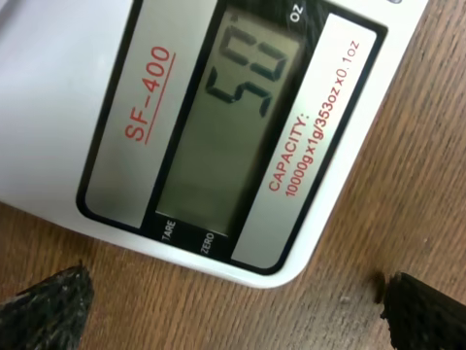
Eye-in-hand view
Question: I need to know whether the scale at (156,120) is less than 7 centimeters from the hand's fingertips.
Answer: yes

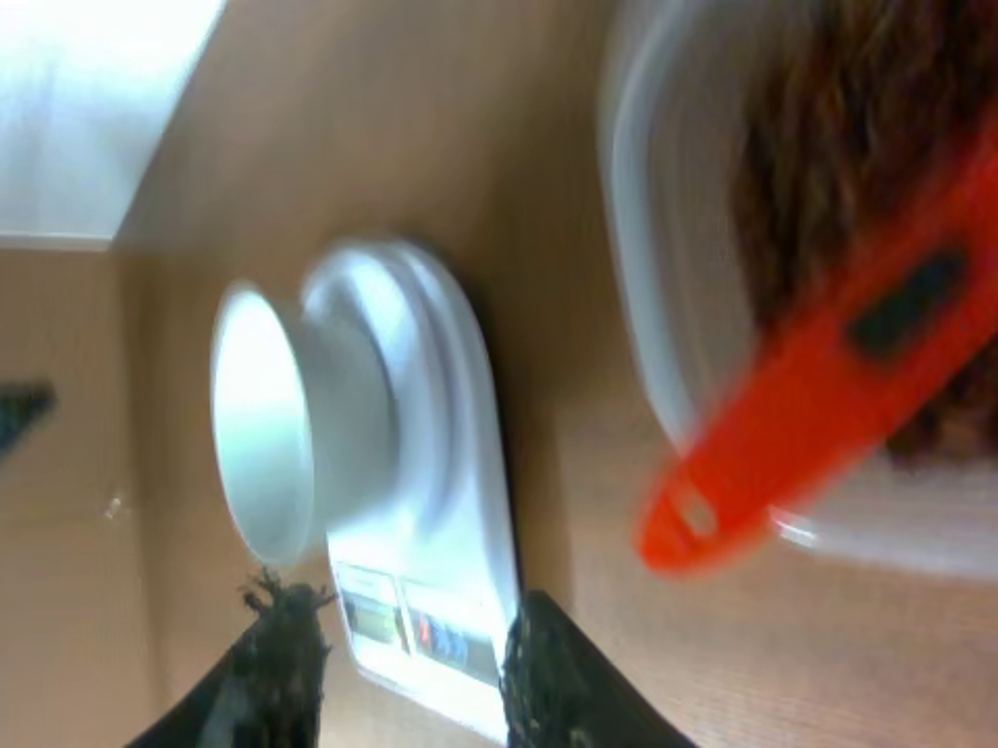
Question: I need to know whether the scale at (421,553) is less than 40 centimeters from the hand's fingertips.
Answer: yes

